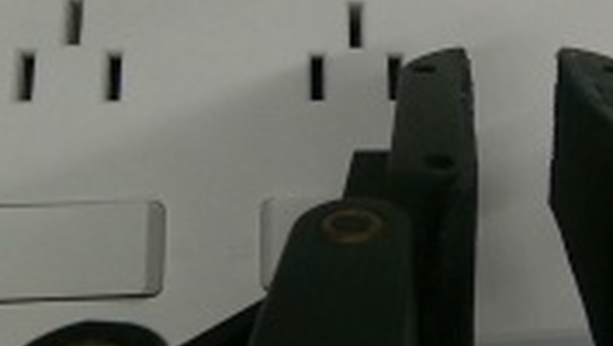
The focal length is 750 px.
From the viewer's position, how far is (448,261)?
0.078m

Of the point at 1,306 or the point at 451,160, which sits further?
the point at 1,306

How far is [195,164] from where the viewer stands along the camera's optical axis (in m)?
0.121

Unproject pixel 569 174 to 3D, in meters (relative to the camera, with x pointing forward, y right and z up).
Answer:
(0.089, 0.032, 0.000)

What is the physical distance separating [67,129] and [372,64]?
0.155ft

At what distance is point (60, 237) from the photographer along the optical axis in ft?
0.393

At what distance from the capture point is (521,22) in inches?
4.80

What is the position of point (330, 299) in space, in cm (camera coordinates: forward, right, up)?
(6.6, 0.2, -1.1)

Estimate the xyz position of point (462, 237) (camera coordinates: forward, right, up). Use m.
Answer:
(0.078, 0.016, -0.007)

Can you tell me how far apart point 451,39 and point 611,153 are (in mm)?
50

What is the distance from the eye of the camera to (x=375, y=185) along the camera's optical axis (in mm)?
84

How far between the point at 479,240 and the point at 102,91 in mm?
63

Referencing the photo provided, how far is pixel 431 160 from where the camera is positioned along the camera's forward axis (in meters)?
0.080

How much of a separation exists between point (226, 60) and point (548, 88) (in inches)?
2.07

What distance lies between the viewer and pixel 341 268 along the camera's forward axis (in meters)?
0.069

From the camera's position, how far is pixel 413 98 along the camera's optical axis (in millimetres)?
90

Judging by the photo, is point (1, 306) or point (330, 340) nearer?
point (330, 340)

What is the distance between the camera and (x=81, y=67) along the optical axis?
4.89 inches

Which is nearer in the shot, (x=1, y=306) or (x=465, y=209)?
(x=465, y=209)

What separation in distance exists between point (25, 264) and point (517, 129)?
7.6 centimetres
